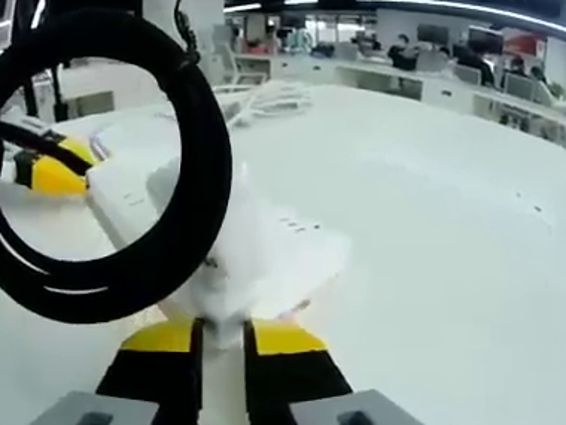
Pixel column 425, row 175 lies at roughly 34 cm from the camera.
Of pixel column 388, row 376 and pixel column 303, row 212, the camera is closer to pixel column 388, row 376.
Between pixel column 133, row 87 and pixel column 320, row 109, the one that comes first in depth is pixel column 320, row 109.
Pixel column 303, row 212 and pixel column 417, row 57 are 310 cm apart.
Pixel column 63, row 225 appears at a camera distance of 20 cm.
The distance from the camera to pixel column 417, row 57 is 262 cm.
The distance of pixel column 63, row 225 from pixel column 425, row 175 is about 36 cm.
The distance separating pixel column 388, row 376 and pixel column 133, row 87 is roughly 220 cm.
